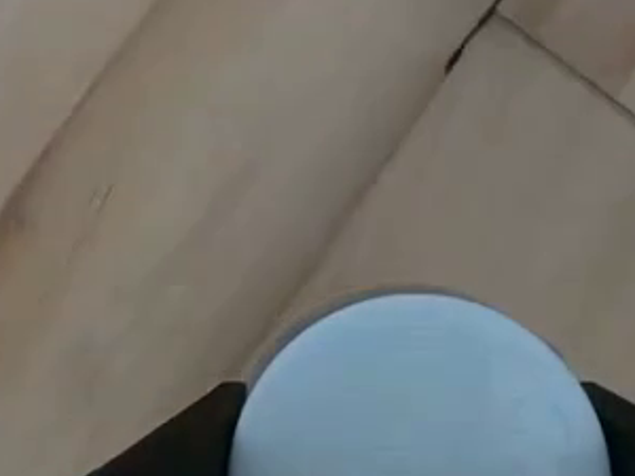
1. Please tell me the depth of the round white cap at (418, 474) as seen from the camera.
81 mm
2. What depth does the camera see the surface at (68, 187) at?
287 mm
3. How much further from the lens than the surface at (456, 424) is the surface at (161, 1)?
214 mm
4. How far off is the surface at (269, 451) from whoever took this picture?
83 mm
